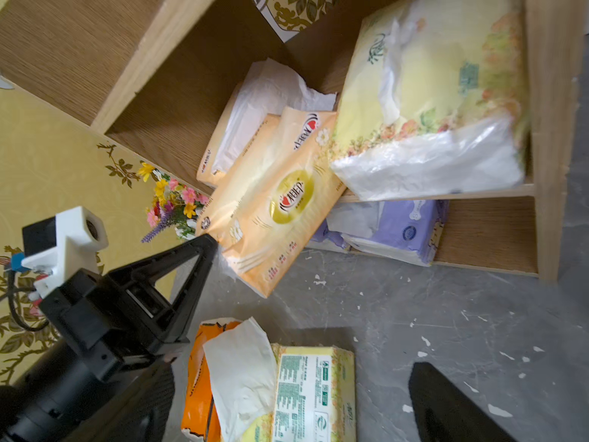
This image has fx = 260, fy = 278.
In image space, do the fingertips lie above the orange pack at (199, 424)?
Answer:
Yes
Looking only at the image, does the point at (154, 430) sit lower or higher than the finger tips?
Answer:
Lower
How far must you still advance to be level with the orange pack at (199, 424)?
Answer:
13.9cm
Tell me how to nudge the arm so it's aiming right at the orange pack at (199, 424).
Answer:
Left by 12.2cm; down by 29.3cm
